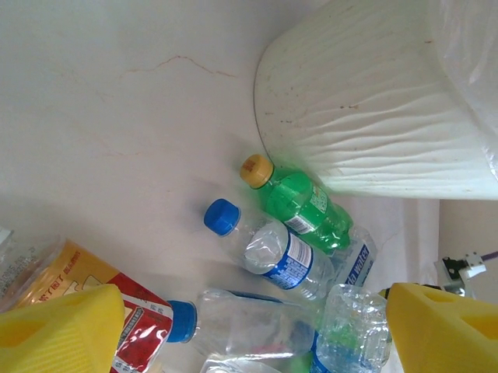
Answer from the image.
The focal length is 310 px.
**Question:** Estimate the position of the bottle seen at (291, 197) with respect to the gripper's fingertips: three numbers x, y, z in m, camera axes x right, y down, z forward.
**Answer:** (0.040, -0.023, 0.212)

